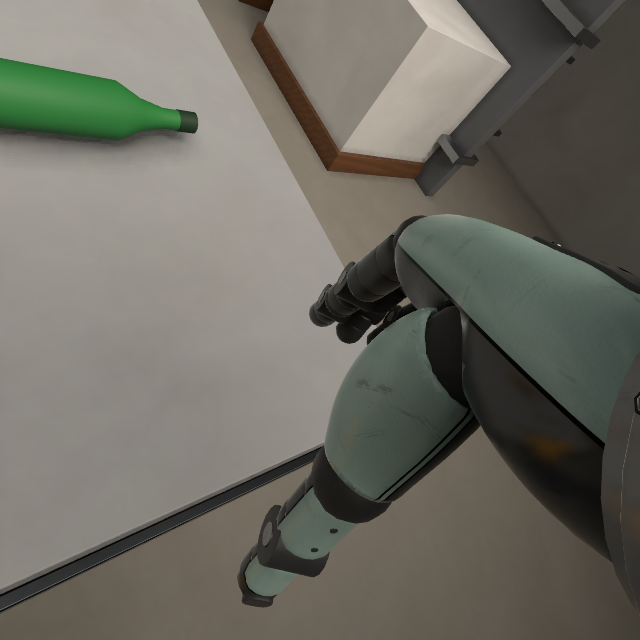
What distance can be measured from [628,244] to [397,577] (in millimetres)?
3305

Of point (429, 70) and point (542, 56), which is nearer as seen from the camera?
point (429, 70)

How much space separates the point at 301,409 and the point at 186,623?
88.5 cm

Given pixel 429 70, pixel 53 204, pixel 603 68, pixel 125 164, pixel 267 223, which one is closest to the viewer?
pixel 53 204

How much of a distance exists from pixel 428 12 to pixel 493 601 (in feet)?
8.055

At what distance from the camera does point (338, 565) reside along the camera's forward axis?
4.340 feet

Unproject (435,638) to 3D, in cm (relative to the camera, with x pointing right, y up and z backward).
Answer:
(36.0, -99.3, -136.5)

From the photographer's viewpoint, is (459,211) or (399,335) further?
(459,211)

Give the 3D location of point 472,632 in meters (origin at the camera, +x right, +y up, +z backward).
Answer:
(0.502, -1.029, -1.442)

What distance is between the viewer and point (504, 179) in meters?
3.901

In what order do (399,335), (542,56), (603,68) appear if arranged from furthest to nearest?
(603,68) → (542,56) → (399,335)

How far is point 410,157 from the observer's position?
2739 millimetres

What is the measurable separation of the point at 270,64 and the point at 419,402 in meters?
3.014

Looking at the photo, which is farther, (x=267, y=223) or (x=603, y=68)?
(x=603, y=68)

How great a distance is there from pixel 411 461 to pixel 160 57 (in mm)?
820

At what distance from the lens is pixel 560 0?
6.991ft

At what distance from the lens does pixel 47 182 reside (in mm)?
487

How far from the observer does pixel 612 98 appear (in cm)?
337.7

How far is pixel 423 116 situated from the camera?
95.55 inches

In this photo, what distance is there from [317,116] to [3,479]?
8.076 ft

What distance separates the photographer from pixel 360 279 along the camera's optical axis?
6.47 inches

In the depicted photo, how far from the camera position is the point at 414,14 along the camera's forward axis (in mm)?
1918

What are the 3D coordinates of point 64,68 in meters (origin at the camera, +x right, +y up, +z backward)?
(-0.344, 0.339, -0.589)
